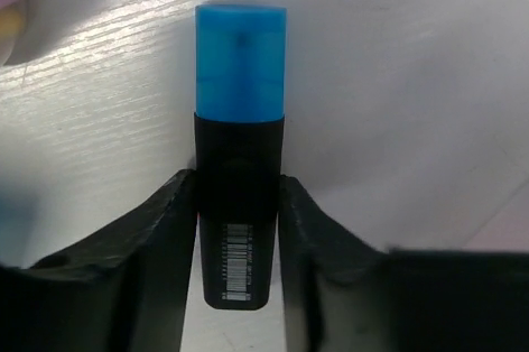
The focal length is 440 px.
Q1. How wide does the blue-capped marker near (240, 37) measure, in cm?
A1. 2.5

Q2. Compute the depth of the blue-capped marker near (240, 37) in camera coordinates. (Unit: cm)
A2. 12.1

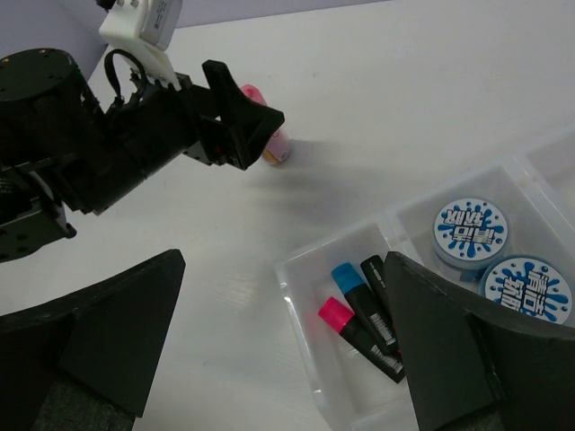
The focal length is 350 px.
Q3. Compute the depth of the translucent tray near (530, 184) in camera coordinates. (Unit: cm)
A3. 29.5

